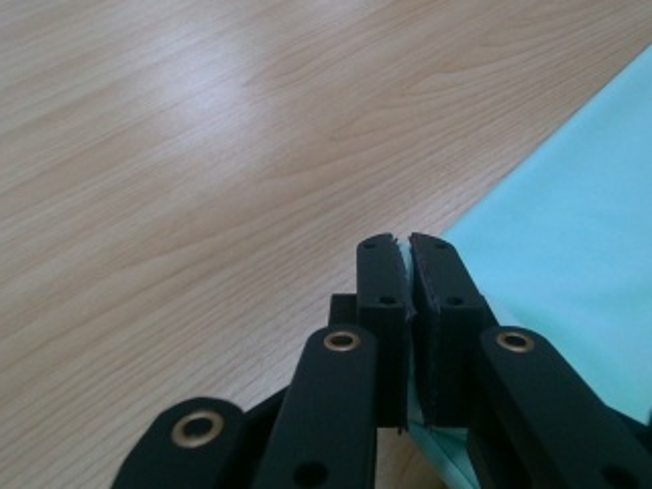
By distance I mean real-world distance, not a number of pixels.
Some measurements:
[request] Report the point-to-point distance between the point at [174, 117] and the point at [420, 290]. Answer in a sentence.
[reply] The distance of the point at [174, 117] from the point at [420, 290] is about 15.6 cm.
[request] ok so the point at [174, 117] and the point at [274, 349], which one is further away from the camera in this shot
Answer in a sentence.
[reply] Comparing the point at [174, 117] with the point at [274, 349], the object at greater depth is the point at [174, 117].
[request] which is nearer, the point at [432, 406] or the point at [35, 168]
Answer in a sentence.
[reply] Comparing the point at [432, 406] with the point at [35, 168], the nearer to the camera is the point at [432, 406].
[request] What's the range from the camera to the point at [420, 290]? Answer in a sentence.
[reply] The camera is separated from the point at [420, 290] by 8.8 cm.
